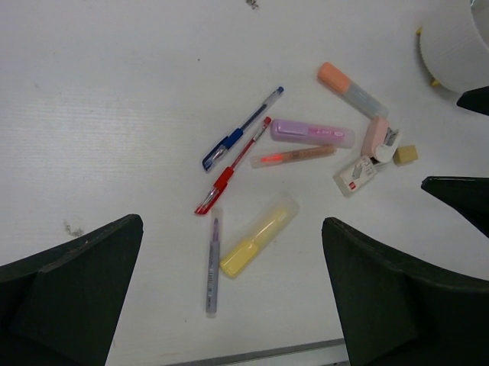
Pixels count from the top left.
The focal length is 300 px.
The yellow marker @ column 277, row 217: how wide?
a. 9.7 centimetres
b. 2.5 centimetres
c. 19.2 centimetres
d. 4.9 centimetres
b
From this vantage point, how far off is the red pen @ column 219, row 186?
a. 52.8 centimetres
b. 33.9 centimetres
b
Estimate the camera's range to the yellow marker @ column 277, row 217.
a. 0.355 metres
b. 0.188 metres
a
